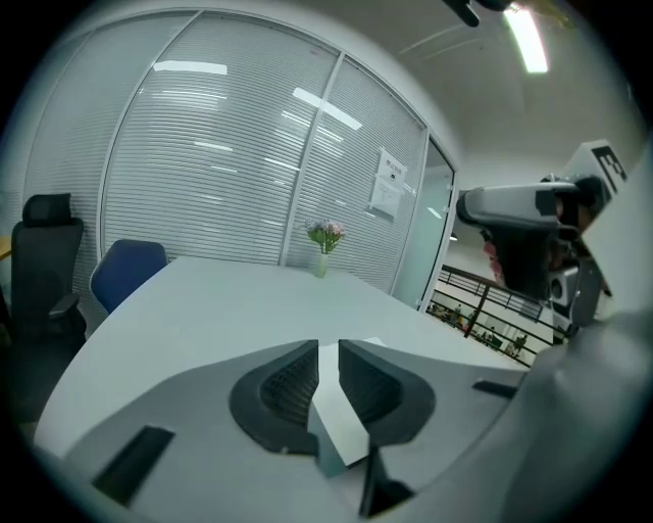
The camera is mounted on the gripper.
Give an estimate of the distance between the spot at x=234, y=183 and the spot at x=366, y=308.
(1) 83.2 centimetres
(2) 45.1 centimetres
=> 1
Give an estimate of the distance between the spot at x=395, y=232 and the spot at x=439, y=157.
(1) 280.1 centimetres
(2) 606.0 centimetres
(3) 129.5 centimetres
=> 3
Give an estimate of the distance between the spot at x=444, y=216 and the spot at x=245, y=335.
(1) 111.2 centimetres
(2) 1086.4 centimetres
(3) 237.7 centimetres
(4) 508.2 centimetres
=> 3
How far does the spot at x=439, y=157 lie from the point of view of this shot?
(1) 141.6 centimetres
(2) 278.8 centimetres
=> 1
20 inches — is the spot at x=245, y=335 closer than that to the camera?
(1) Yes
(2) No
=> 1
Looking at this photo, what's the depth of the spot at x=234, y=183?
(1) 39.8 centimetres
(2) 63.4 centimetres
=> 2
